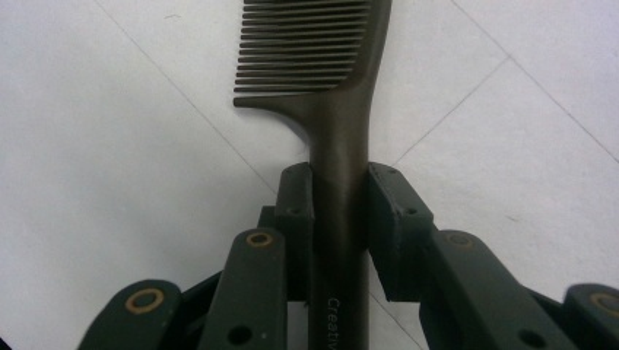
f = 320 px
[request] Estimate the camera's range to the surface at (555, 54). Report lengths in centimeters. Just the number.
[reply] 11.1
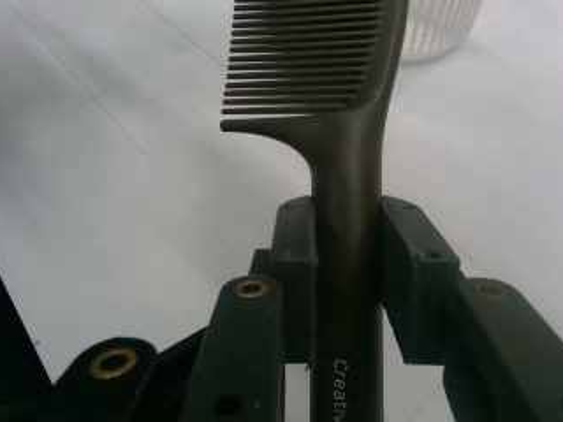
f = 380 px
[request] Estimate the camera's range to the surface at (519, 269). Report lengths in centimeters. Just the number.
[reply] 19.6
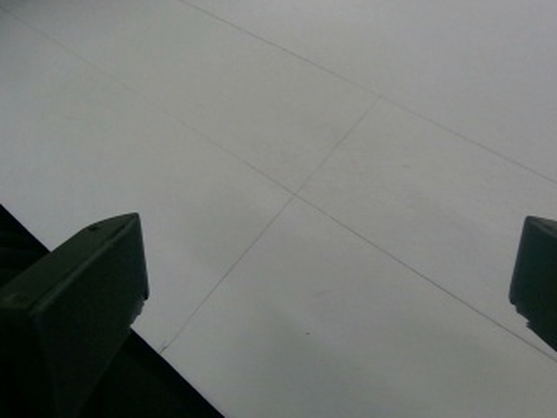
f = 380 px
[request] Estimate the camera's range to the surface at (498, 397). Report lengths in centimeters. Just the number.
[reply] 16.5
